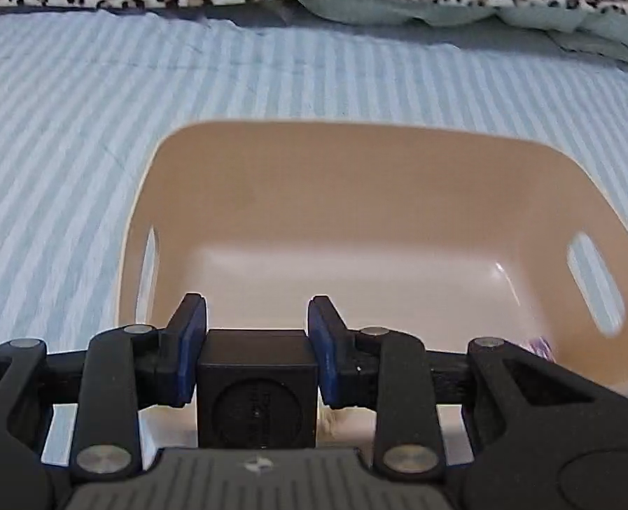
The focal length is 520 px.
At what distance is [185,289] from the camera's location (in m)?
0.357

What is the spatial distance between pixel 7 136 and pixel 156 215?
255mm

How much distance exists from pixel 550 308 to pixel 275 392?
0.316 m

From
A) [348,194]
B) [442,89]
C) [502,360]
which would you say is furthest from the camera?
[442,89]

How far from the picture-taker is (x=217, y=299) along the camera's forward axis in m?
0.362

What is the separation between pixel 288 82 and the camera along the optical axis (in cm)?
54.4

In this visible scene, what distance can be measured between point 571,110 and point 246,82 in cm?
39.9

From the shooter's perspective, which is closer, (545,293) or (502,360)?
(502,360)

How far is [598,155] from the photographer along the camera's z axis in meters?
0.525

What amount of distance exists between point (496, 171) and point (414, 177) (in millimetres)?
63

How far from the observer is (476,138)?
13.42 inches

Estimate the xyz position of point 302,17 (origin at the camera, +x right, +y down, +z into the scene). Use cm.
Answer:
(-1.2, -31.1, 64.1)

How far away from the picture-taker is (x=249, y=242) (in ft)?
1.246

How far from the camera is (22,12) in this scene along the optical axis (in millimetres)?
586

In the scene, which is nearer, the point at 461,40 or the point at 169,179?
the point at 169,179

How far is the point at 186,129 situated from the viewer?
0.298 meters

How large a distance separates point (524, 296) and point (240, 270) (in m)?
0.222

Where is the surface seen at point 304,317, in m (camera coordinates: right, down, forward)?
(-0.006, 0.043, 0.361)

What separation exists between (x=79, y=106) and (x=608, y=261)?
485mm

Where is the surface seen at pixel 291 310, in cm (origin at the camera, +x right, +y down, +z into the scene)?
(-1.5, 3.9, 36.3)

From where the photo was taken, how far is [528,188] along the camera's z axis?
0.367 metres

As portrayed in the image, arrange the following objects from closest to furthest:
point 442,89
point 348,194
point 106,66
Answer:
point 348,194, point 106,66, point 442,89

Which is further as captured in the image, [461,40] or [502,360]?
[461,40]
